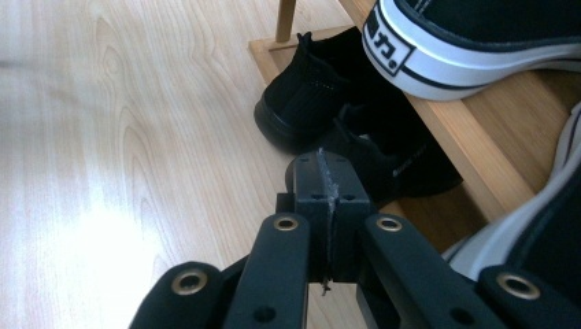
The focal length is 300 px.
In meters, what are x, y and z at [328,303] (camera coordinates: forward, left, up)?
(0.276, -0.036, -0.130)

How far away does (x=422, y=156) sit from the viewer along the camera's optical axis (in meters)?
0.261

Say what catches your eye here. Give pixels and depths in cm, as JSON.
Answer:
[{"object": "black shoes", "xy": [322, 103], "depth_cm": 27.3}]

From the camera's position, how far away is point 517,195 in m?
0.131

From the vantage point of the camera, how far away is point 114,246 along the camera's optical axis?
0.891 ft

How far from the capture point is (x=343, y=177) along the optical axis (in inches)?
3.75

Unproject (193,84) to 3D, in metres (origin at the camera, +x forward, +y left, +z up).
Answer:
(0.366, 0.118, 0.098)

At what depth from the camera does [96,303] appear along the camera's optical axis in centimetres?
25.0

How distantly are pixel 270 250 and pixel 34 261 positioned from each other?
0.978ft

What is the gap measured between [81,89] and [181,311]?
38.0cm

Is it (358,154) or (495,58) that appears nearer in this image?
(495,58)

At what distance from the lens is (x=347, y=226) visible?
0.081 m

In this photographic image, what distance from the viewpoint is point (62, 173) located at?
0.967ft

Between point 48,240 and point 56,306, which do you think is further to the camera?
point 48,240

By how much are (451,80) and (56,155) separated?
1.164 ft

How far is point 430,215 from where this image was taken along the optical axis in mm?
332

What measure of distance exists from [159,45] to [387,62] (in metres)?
0.342

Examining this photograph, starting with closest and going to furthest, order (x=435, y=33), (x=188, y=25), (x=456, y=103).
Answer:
1. (x=435, y=33)
2. (x=456, y=103)
3. (x=188, y=25)
